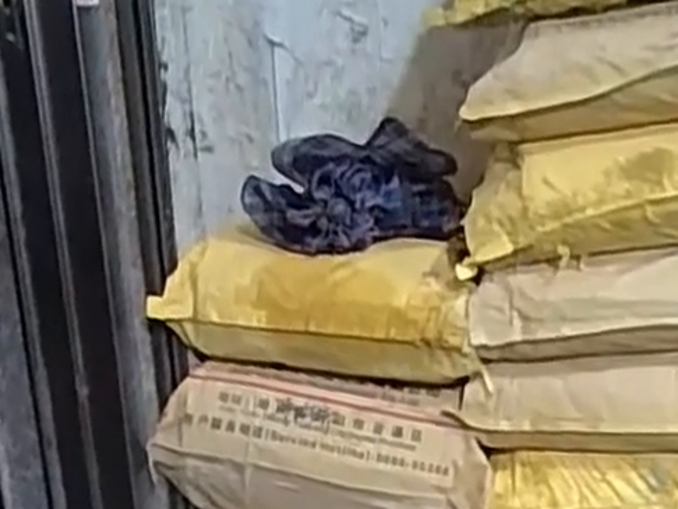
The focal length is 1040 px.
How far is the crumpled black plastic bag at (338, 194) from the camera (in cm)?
149.7
